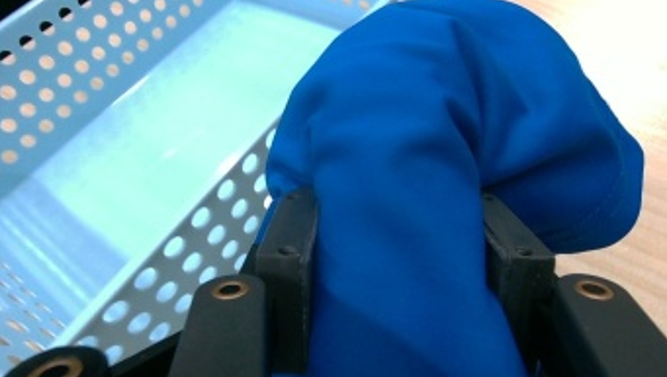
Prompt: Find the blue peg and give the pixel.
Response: This image doesn't seem to have a blue peg in it.

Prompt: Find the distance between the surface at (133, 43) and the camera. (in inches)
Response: 12.7 in

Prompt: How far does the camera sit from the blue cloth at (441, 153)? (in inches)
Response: 3.0 in

